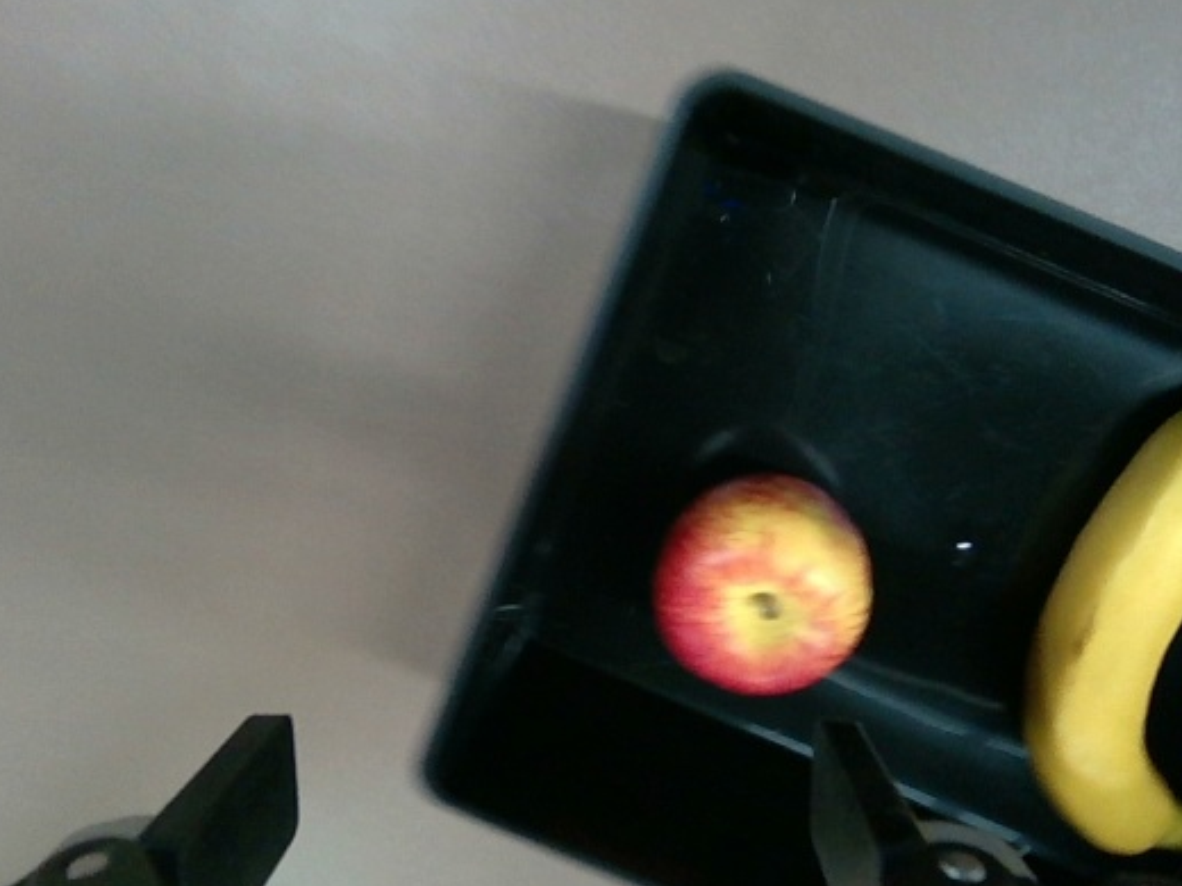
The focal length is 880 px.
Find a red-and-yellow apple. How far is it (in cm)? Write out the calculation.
Pixel: (762, 582)
Edge pixels: (762, 473), (762, 694)
Apparent span = 694 - 473 = 221 px
True span: about 7.6 cm
Depth = focal length * true span / apparent span = 880 * 7.6 / 221 = 30.3 cm
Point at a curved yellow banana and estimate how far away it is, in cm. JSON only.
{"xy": [1176, 510], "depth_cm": 29.4}
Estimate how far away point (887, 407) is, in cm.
33.5
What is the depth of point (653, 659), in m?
0.381
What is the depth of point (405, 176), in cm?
33.6
